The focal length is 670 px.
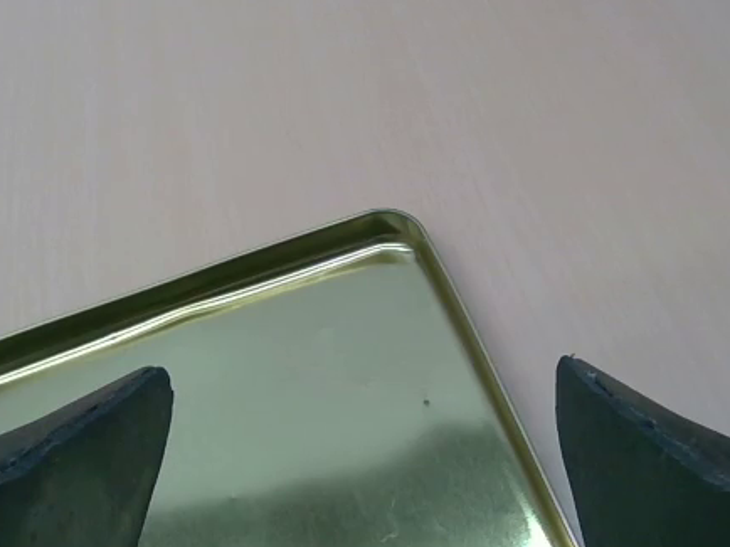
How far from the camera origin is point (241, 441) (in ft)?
0.656

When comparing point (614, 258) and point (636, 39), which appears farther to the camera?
point (636, 39)

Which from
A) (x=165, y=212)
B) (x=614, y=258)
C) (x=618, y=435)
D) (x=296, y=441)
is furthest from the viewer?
(x=165, y=212)

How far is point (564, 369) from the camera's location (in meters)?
0.143

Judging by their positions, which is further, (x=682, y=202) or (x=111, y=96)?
(x=111, y=96)

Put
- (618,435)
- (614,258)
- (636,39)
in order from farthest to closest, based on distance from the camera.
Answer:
1. (636,39)
2. (614,258)
3. (618,435)

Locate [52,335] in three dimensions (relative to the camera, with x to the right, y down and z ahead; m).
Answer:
(-0.108, 0.022, 0.232)

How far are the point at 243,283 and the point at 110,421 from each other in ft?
0.393

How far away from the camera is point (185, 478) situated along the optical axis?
0.644ft

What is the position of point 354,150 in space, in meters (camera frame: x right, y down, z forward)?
(-0.004, -0.049, 0.266)

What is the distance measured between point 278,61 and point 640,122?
0.157 m

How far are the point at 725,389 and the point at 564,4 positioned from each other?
7.55 inches

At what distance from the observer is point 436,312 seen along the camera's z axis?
0.717 ft

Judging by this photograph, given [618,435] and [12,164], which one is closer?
[618,435]

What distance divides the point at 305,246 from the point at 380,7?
0.474ft

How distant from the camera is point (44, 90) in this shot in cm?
31.5

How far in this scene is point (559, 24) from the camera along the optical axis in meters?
0.294

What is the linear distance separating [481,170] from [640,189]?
0.057m

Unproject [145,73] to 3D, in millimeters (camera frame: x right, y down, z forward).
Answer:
(-101, -92, 311)

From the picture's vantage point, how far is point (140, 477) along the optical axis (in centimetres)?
13.2

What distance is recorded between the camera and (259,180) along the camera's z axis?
0.865ft

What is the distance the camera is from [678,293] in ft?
0.693

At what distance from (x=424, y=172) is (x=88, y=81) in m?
0.170
